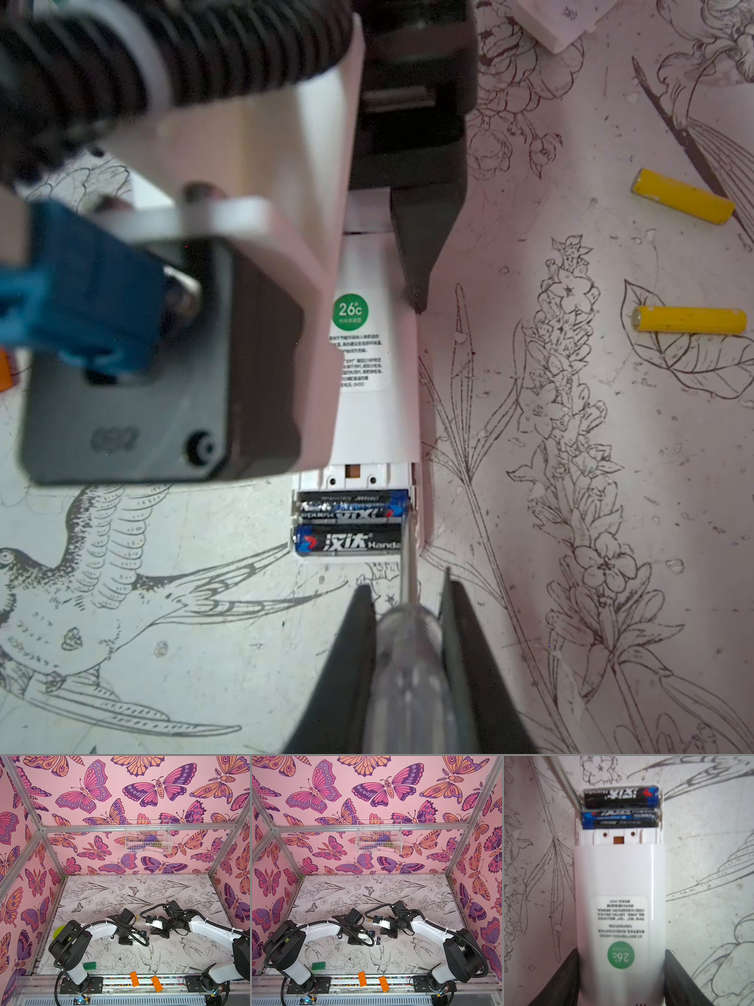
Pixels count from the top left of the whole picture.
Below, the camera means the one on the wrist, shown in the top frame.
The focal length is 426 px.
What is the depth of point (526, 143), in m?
0.213
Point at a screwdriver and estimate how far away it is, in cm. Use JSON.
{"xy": [410, 667], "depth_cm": 7.0}
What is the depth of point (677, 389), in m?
0.183
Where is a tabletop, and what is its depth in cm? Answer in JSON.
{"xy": [661, 521], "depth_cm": 17.1}
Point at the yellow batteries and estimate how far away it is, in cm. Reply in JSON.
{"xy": [689, 322], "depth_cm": 18.0}
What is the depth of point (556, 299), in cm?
19.4
